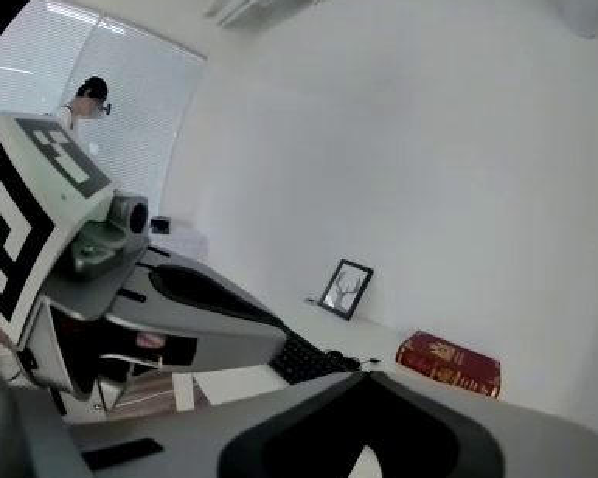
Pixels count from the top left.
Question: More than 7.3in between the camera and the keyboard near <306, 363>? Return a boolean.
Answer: true

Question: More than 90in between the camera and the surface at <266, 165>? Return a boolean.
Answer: false

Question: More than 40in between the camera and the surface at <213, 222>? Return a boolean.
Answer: true

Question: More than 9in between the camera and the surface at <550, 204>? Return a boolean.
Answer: true

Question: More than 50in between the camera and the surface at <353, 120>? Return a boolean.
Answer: false

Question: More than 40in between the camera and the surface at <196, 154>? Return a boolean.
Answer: true

